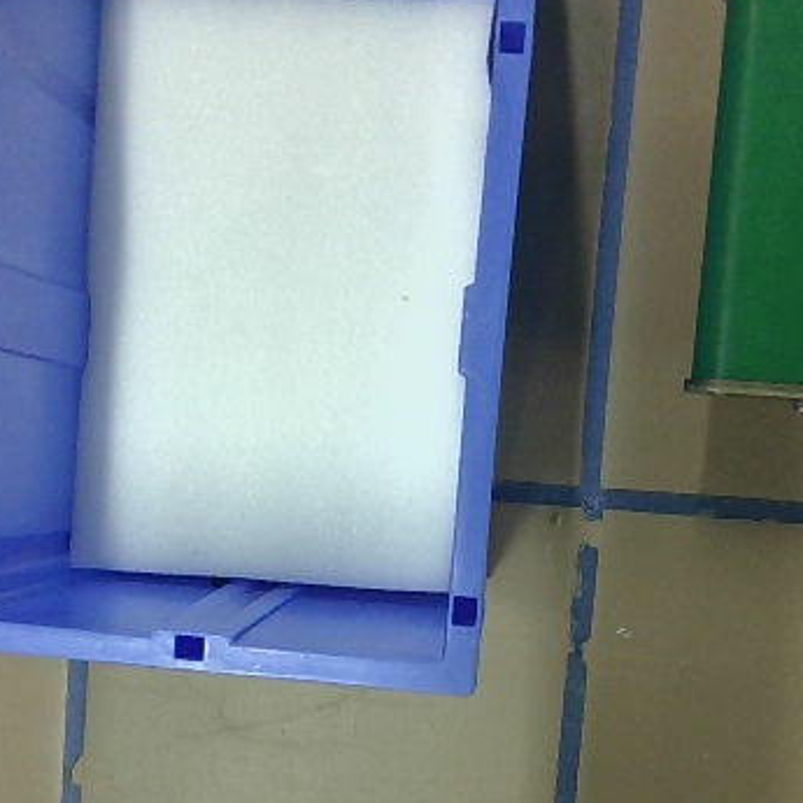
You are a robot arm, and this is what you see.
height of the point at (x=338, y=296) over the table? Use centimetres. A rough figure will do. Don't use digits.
three centimetres

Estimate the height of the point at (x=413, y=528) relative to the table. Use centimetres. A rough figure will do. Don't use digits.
three centimetres

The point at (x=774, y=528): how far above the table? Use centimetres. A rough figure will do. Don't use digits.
zero centimetres

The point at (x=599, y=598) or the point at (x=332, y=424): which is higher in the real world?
the point at (x=332, y=424)

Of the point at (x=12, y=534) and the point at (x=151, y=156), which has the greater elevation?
the point at (x=12, y=534)

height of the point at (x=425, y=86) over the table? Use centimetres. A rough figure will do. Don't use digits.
three centimetres

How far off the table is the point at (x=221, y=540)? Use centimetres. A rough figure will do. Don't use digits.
three centimetres

